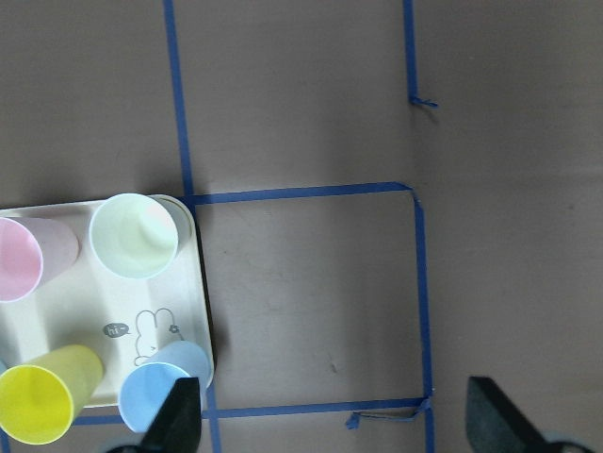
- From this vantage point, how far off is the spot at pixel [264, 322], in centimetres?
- 47.6 cm
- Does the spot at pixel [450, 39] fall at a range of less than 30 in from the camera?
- yep
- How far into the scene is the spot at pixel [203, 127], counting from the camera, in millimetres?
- 452 mm
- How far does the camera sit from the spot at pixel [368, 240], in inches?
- 18.3 in
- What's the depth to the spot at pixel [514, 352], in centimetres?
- 47.7 cm
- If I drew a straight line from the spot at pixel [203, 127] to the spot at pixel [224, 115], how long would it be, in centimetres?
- 2.5 cm
